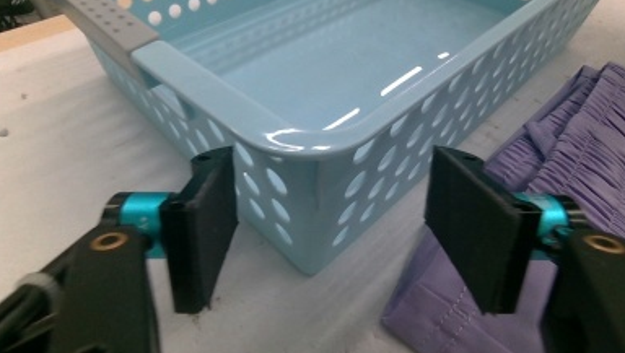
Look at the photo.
[INFO] camera-nearest of pixel (332, 318) and pixel (420, 196): pixel (332, 318)
[INFO] camera proximity pixel (56, 129) vs pixel (62, 56): pixel (56, 129)
[INFO] sensor-to-pixel (7, 13) distance (meters): 1.584
[INFO] pixel (329, 233) distance to camera (meters): 0.120
[INFO] pixel (345, 166) distance to camera (meters): 0.092
[INFO] distance pixel (7, 13) to pixel (345, 166) (meters): 2.221
